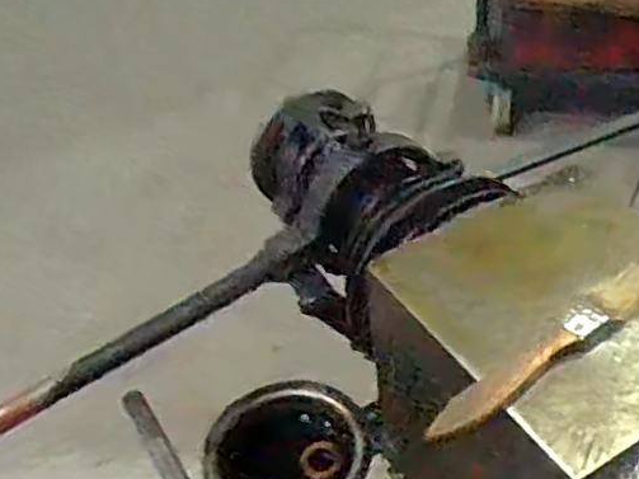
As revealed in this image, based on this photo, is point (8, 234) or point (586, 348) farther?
point (8, 234)

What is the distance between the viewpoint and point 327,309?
59.3 centimetres

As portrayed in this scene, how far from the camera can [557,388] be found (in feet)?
1.239

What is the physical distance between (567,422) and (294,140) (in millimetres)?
328

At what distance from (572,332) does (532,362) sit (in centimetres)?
2.6

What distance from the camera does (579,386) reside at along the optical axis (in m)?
0.378

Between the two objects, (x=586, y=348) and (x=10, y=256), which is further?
(x=10, y=256)

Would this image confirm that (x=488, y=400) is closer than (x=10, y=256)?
Yes

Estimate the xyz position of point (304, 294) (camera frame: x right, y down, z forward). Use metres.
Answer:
(-0.011, 0.040, 0.594)

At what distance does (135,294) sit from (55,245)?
0.199 meters

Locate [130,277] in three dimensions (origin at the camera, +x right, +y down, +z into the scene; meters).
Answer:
(-0.199, 0.040, 0.882)

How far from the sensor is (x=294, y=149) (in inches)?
24.48

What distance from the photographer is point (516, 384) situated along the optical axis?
378 mm

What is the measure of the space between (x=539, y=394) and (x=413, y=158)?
0.272 meters

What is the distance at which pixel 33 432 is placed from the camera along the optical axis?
4.289 ft

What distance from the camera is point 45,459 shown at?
1.388m

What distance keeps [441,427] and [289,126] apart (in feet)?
1.050

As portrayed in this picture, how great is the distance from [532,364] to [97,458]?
4.013ft

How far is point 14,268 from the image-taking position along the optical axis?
61.0cm

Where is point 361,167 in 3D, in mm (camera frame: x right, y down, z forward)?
(30, -52, 584)

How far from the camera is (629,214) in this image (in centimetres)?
52.4
